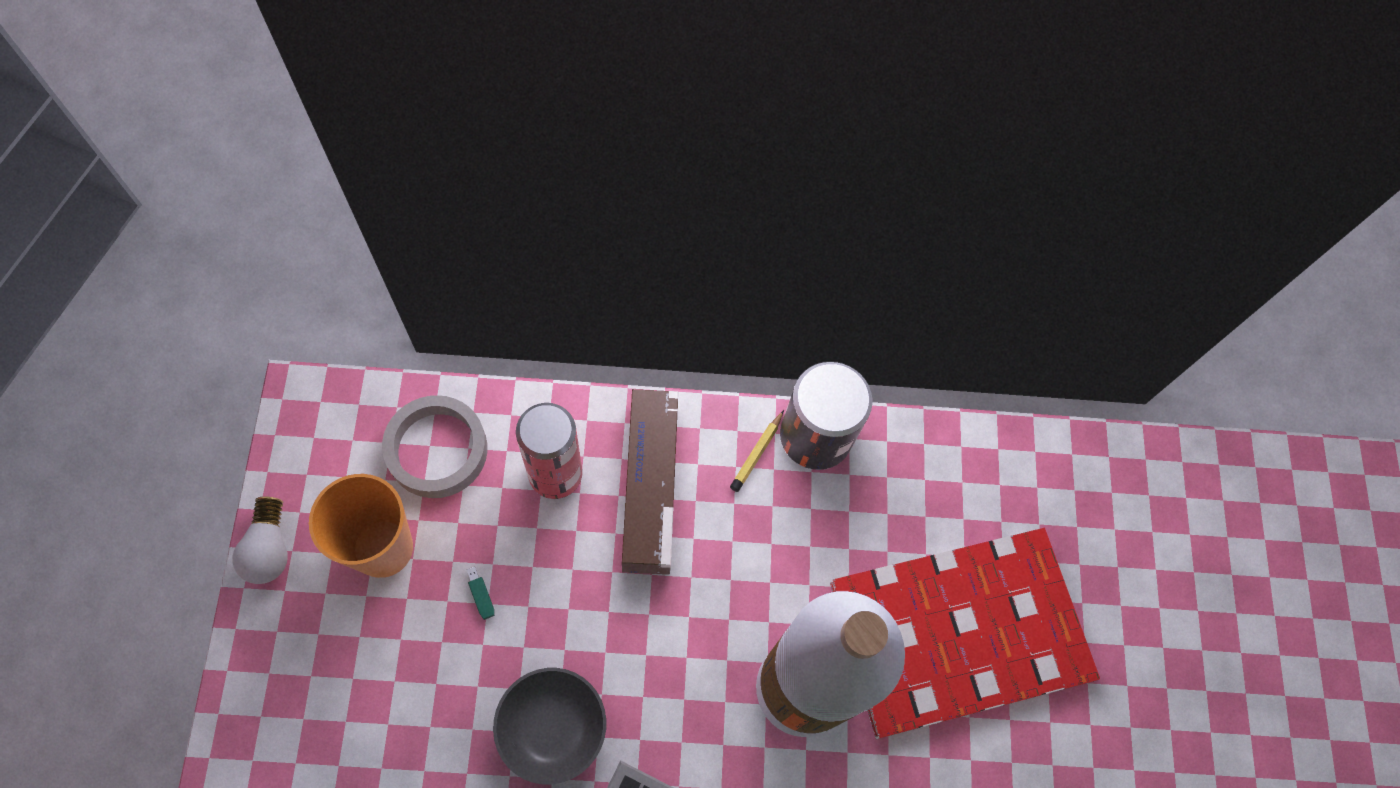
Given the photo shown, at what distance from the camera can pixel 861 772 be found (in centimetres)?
103.2

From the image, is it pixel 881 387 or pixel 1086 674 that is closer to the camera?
pixel 1086 674

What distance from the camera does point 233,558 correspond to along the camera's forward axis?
1.03 metres

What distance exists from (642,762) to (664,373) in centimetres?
92.1

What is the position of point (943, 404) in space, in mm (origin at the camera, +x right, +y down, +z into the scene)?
(403, 17, 1875)

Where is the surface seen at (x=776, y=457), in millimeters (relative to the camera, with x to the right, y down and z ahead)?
(77, 64, 1137)

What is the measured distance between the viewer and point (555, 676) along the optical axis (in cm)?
102.8

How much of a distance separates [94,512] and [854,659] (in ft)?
4.62

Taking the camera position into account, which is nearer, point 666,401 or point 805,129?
point 666,401

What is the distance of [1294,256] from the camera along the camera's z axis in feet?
4.63

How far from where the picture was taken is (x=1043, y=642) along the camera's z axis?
1067 millimetres

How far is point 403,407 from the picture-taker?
3.640 ft

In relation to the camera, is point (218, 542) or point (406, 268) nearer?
point (406, 268)

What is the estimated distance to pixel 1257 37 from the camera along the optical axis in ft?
3.43

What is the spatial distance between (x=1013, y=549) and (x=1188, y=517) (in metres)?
0.19

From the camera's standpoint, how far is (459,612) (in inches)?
41.91

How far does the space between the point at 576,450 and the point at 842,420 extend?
244mm
